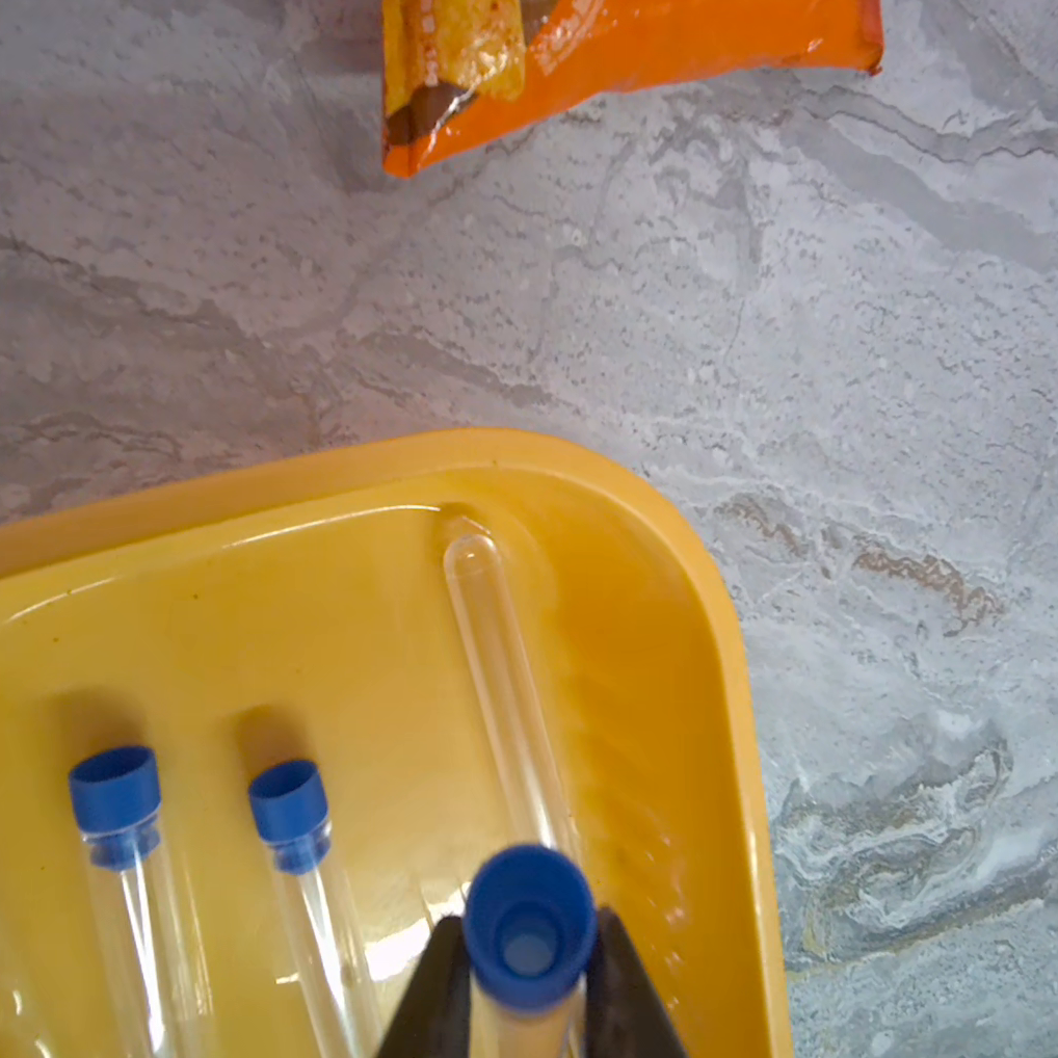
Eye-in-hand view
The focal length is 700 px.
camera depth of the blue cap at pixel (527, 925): 88 millimeters
